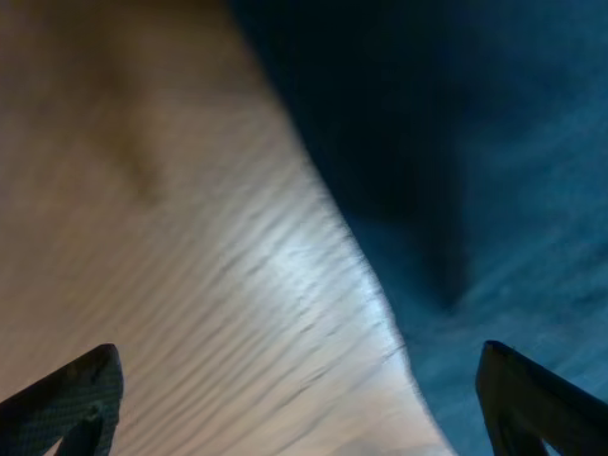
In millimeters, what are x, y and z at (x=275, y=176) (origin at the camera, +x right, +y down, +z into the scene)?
(-8, -14, 116)

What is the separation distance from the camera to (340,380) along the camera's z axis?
15.5 cm

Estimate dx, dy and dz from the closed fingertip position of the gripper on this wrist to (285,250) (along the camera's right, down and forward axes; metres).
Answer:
(-0.004, -0.028, 0.033)

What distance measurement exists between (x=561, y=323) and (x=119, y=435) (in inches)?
6.91

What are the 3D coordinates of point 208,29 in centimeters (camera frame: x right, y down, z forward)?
(-2.3, -4.8, 9.8)

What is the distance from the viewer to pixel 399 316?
0.14 m

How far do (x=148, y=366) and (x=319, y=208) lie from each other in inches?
3.59

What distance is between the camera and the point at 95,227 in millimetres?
124

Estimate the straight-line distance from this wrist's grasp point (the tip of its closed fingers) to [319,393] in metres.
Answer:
0.07

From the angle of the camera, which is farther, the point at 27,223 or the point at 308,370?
the point at 308,370

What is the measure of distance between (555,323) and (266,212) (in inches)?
3.91

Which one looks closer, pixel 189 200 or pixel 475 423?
pixel 189 200

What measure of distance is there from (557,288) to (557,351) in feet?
0.09

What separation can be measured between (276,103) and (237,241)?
44mm

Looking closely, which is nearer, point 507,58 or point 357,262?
point 507,58

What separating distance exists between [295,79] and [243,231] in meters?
0.05

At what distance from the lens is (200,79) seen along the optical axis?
4.07 inches

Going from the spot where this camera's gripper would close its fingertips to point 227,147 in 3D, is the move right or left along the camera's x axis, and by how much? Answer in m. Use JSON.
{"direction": "left", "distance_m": 0.019}

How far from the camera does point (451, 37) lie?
0.318ft

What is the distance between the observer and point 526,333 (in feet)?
0.45

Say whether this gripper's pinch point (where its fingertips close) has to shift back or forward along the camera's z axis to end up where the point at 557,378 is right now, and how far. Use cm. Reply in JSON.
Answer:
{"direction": "back", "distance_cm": 1.7}

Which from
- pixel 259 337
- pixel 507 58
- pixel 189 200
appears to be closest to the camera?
pixel 507 58

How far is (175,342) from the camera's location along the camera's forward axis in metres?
0.15

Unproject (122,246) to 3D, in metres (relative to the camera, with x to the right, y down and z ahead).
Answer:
(-0.057, 0.006, 0.127)

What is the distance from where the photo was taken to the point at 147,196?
11.9 centimetres

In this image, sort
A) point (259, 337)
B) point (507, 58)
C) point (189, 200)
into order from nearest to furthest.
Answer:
point (507, 58), point (189, 200), point (259, 337)

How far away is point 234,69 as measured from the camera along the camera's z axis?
0.10 m
